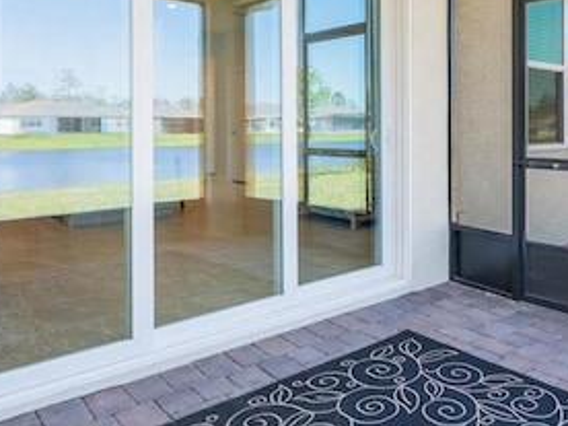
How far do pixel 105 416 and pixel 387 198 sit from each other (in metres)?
2.38

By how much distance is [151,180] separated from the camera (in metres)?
3.14

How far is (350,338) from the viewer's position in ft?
11.4

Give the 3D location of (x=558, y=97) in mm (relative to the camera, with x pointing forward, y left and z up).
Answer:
(3829, -2234, 930)

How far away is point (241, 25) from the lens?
13.0 ft

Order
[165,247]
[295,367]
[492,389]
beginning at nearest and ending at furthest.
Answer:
[492,389] → [295,367] → [165,247]

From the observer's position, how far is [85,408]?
2.94 metres

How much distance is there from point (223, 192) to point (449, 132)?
196 cm

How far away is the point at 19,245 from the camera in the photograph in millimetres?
3182

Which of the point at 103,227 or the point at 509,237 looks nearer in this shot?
the point at 103,227

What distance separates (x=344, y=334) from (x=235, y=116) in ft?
5.77

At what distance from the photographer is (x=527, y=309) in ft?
12.2

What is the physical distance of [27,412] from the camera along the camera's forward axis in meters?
2.93

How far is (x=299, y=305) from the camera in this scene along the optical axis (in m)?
3.80

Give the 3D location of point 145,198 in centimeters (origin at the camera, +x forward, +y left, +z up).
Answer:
(309, 70, 11)

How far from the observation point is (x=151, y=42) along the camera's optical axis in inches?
119

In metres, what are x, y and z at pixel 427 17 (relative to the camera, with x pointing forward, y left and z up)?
(4.06, -1.19, 1.63)

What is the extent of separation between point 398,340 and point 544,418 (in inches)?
44.4

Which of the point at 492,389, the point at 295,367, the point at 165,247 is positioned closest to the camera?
the point at 492,389

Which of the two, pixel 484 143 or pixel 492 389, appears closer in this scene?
pixel 492 389

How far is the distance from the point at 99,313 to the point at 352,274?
1.70 metres

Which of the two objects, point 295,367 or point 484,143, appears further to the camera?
point 484,143

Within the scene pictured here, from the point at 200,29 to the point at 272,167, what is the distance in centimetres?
116
